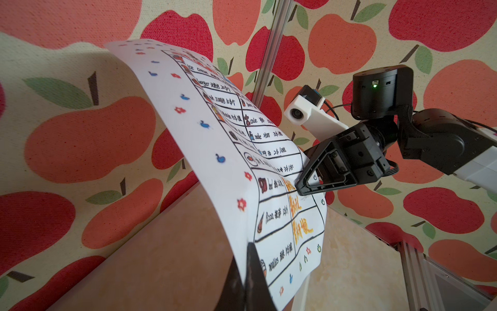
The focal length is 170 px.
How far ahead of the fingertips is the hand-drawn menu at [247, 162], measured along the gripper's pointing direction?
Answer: 3.6 cm
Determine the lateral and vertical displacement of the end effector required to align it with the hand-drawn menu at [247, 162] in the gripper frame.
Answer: right 0.1 cm; up 3.1 cm
